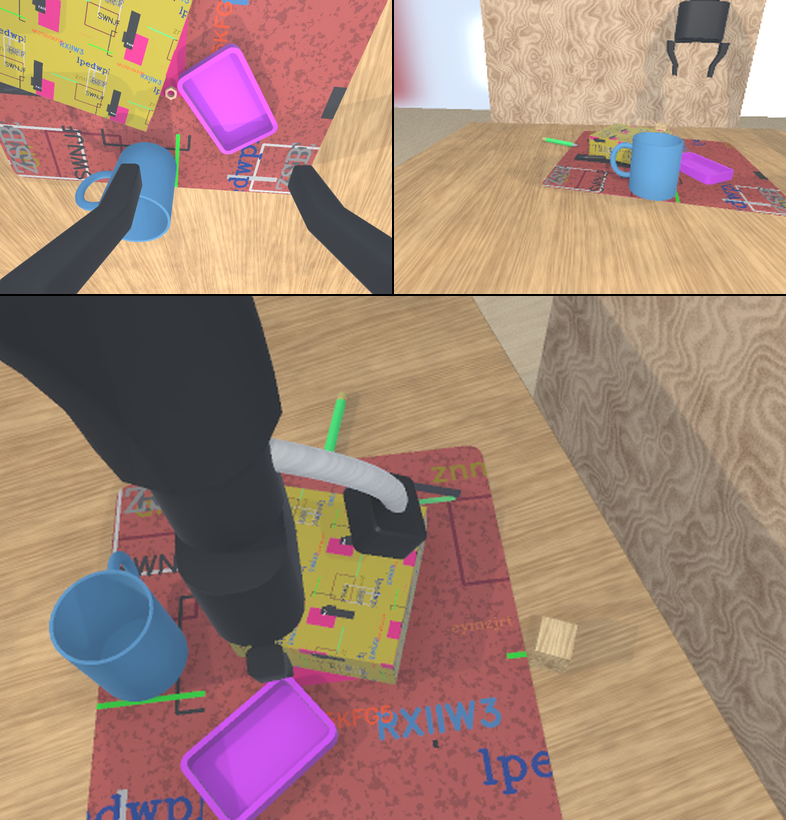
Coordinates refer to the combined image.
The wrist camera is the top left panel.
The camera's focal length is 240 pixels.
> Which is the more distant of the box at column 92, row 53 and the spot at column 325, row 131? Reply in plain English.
The spot at column 325, row 131 is more distant.
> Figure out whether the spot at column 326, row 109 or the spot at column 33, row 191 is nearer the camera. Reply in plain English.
The spot at column 326, row 109 is the nearer one.
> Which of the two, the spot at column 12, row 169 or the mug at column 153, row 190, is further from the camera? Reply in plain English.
the spot at column 12, row 169
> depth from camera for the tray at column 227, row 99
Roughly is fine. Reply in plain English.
11 inches, roughly.
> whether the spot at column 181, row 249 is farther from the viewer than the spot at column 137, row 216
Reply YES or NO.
YES.
